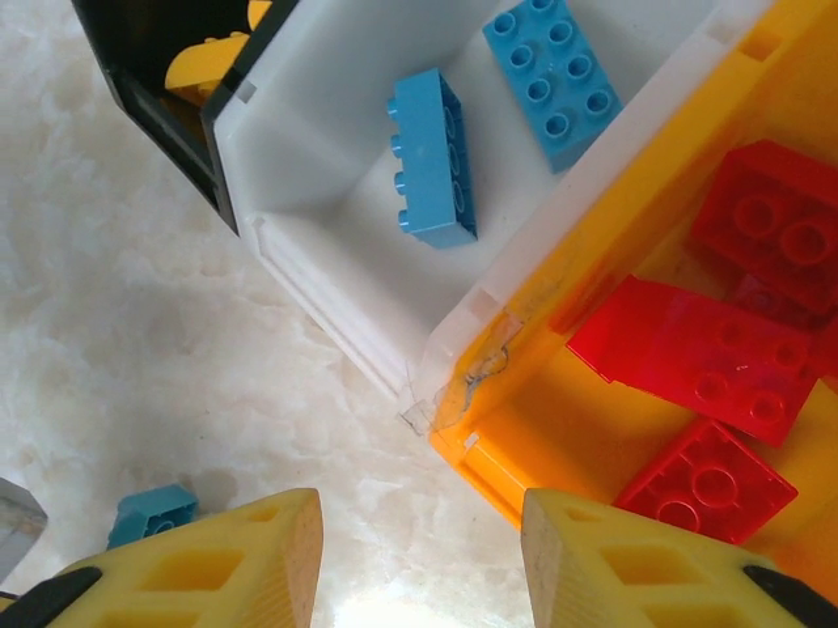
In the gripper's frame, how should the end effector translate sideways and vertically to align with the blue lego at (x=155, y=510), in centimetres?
left by 12.8 centimetres, then down by 11.9 centimetres
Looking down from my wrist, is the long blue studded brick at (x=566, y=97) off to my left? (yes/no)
no
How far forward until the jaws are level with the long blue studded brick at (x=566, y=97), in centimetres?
13.9 centimetres
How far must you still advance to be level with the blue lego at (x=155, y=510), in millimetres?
114 millimetres
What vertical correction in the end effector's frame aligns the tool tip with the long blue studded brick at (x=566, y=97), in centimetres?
up by 6.4 centimetres
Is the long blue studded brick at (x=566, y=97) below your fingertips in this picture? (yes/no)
no
